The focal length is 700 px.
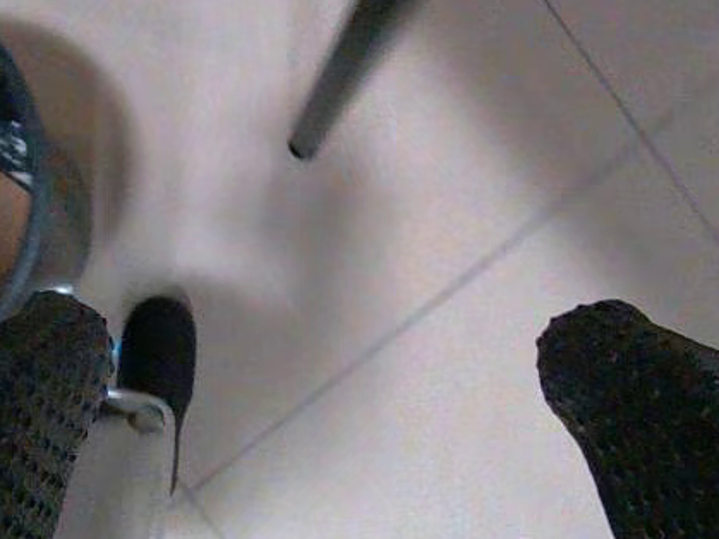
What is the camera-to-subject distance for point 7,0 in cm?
58.5

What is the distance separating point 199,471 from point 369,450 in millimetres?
154

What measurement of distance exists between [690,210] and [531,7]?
0.811ft

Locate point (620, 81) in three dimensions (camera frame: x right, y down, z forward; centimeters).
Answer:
(24.7, -18.0, 69.5)

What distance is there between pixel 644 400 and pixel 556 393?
19mm

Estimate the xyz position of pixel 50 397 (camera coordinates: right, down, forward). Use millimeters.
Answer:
(-37, 15, 80)

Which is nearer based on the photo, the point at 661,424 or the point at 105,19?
the point at 661,424

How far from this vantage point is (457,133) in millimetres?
662

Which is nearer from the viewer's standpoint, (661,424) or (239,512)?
(661,424)

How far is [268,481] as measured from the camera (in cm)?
62.3

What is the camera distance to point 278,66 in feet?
2.07

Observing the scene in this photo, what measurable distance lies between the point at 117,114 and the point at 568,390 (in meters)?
0.58

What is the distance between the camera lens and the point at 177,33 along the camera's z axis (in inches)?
24.10

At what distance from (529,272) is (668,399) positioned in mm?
598

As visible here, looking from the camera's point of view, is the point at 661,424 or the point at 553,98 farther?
the point at 553,98

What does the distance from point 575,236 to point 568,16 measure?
0.21 meters

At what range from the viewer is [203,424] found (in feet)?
2.02

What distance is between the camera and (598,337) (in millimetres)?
96

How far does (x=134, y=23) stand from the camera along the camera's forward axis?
0.60 m

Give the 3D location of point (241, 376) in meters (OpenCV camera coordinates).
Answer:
(-0.108, 0.097, 0.624)

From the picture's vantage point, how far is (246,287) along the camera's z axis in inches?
24.63
